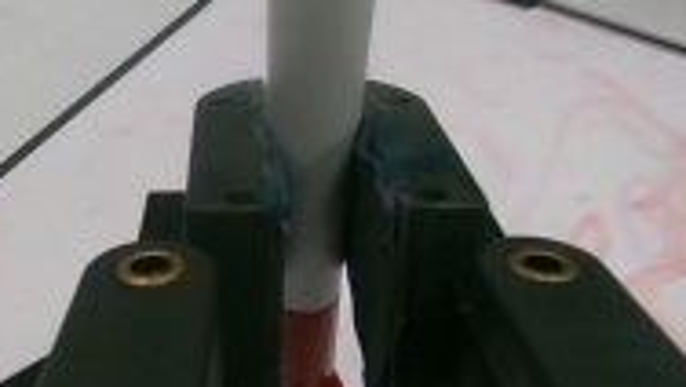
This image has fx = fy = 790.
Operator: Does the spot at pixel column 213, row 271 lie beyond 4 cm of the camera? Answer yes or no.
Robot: Yes
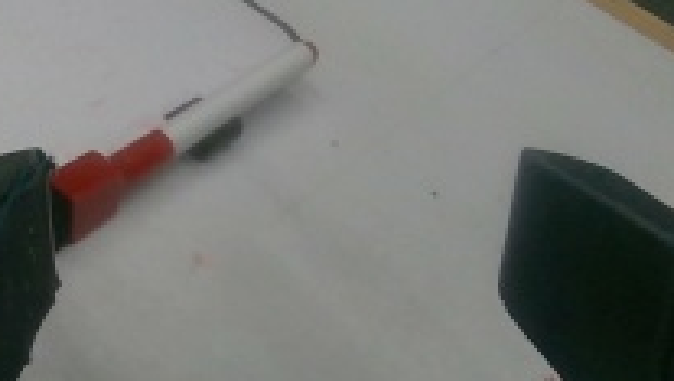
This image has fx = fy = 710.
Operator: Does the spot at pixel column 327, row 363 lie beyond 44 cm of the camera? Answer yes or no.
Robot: No
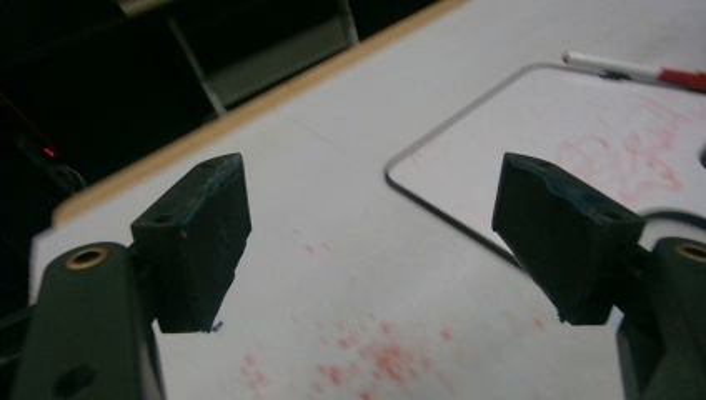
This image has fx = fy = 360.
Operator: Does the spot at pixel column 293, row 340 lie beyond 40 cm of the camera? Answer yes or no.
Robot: No
